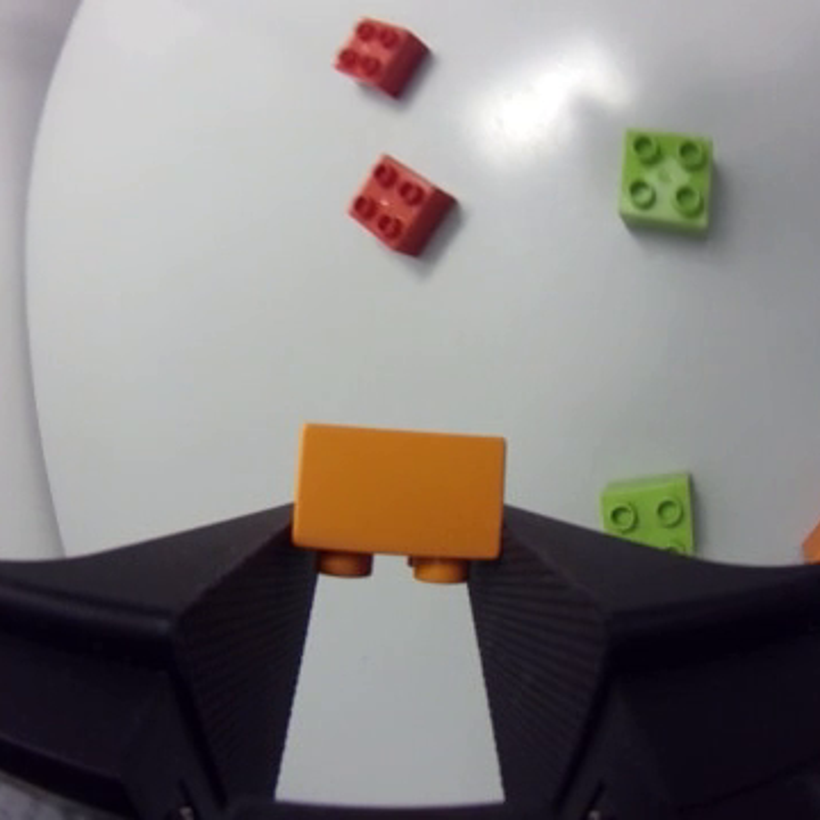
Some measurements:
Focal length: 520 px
Query: Determine whether the orange brick is wider than 3 centimetres. (yes/no)
Result: No
Query: The orange brick, length end to end? Tell me briefly.
Result: Estimated 3.2 centimetres.
Query: depth from camera for the orange brick
Tell me briefly.
Result: Roughly 7.6 centimetres.
